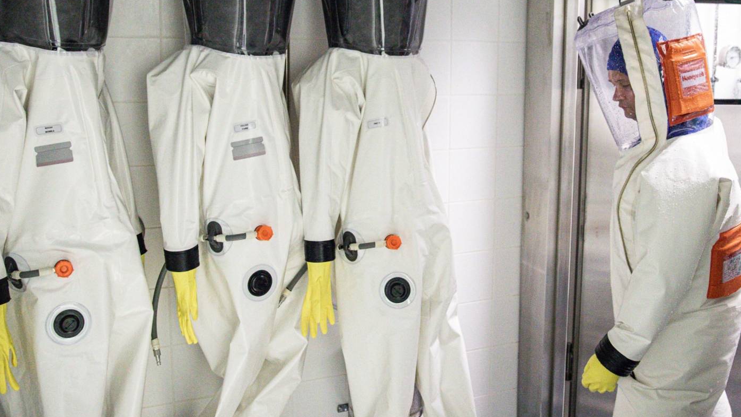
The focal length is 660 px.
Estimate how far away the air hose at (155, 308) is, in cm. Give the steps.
Edge pixels: (164, 264), (157, 365)
Real span ≈ 29.5 cm
Span in the image = sqrt((164 - 157)^2 + (365 - 264)^2) = 101 px
Distance from the camera = focal length * real span / span in the image = 660 * 29.5 / 101 = 192.8 cm
